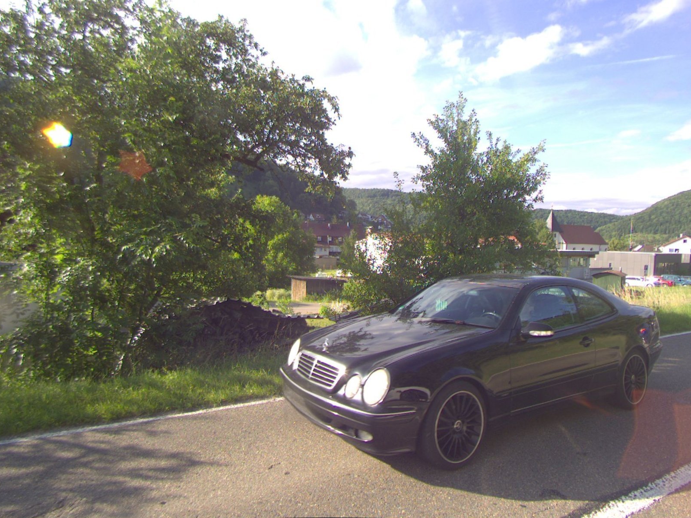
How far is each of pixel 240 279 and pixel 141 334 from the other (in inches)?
116

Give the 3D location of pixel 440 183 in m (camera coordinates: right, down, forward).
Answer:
(2.20, -1.69, 9.94)

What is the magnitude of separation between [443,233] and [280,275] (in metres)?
28.7

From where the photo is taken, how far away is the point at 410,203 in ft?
29.6

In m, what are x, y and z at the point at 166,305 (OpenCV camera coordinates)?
(-2.93, 0.73, 6.89)

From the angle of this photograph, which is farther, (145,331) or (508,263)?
(508,263)

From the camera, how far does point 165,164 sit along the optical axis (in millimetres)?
5619

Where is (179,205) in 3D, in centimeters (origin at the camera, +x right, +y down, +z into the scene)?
(-262, -81, 664)

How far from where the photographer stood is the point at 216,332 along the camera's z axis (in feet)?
25.0

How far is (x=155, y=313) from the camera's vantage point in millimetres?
6578

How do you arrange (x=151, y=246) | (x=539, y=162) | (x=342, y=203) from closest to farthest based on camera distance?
(x=151, y=246) → (x=539, y=162) → (x=342, y=203)

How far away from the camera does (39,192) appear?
5686 mm

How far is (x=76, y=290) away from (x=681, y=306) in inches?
593

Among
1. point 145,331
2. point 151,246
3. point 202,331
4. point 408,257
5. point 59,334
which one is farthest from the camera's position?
point 408,257

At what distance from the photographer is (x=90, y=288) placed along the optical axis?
18.7 ft

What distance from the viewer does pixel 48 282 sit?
578 cm

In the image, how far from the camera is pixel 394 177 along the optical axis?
9686 mm

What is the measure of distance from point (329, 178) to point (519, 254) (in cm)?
515

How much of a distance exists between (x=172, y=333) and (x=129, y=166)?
109 inches

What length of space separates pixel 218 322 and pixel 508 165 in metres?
6.49

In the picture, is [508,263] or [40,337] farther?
[508,263]

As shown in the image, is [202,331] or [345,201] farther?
[345,201]

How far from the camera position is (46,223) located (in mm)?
5776
